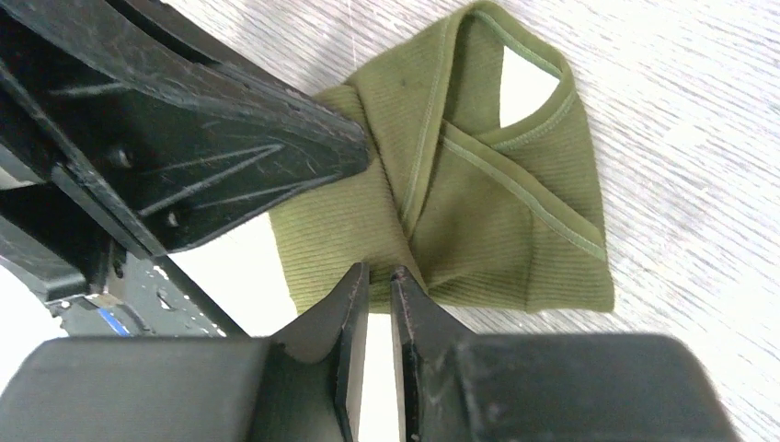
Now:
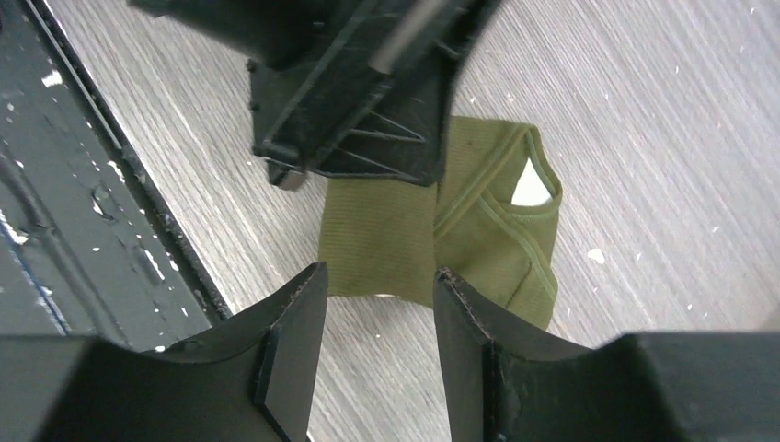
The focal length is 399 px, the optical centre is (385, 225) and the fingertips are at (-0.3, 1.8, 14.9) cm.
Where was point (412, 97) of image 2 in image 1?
[202, 125]
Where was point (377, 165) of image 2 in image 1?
[265, 193]
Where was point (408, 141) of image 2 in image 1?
[260, 159]
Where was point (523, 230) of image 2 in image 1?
[511, 165]
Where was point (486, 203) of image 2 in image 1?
[459, 147]
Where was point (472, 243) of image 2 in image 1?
[461, 204]
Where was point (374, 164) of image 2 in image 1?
[260, 194]
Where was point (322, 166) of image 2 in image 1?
[169, 245]
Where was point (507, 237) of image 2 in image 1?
[493, 182]
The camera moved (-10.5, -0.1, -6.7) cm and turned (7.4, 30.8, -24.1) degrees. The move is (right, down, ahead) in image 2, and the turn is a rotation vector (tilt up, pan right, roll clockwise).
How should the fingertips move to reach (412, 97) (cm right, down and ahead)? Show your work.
In image 1: (202, 125)
Lens distortion: small
Corrected for the turn = (202, 125) rotated by (-7.4, -30.8, 24.1) degrees = (-68, -10)
Shift in x = -68 - 412 = -480 px
Pixels from centre = -68 - 385 = -453 px
Depth = (focal length * move right - pixels from centre * move ahead) / shift = (399 * (-10.5) - (-453) * (-6.7)) / (-480) = (-4189.5 - 3035.1) / (-480) = -7224.6 / (-480) = 15.1 cm
Right of the camera = (x - centre x) * depth / focal length = (412 - 385) * 15.1 / 399 = 1.0 cm
Down from the camera = (y - centre y) * depth / focal length = (97 - 225) * 15.1 / 399 = -4.8 cm
Offset = (right, down, depth) - fingertips = (1.0, -4.8, 15.1) - (-0.3, 1.8, 14.9) = (1.3, -6.6, 0.2) cm
Between the fingers? no
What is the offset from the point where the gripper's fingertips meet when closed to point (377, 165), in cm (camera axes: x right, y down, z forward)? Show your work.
In image 1: (265, 193)
Lens distortion: small
Corrected for the turn = (265, 193) rotated by (-7.4, -30.8, 24.1) degrees = (-12, 122)
Shift in x = -12 - 377 = -389 px
Pixels from centre = -12 - 385 = -397 px
Depth = (focal length * move right - pixels from centre * move ahead) / shift = (399 * (-10.5) - (-397) * (-6.7)) / (-389) = (-4189.5 - 2659.9) / (-389) = -6849.4 / (-389) = 17.6 cm
Right of the camera = (x - centre x) * depth / focal length = (377 - 385) * 17.6 / 399 = -0.4 cm
Down from the camera = (y - centre y) * depth / focal length = (165 - 225) * 17.6 / 399 = -2.6 cm
Offset = (right, down, depth) - fingertips = (-0.4, -2.6, 17.6) - (-0.3, 1.8, 14.9) = (-0.1, -4.4, 2.7) cm
Between the fingers? no
